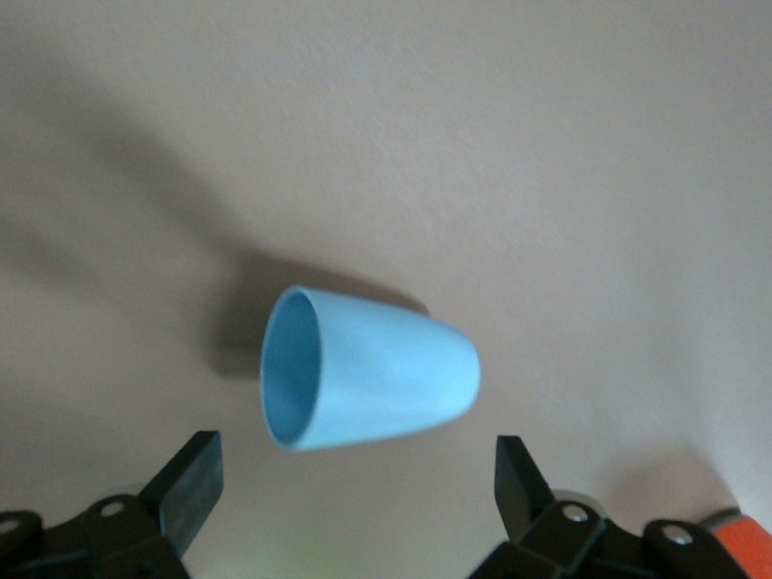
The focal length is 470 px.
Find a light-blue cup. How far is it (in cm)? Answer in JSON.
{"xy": [357, 370], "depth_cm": 21.0}
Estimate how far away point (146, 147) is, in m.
0.194
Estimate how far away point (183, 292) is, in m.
0.227
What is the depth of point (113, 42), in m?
0.174
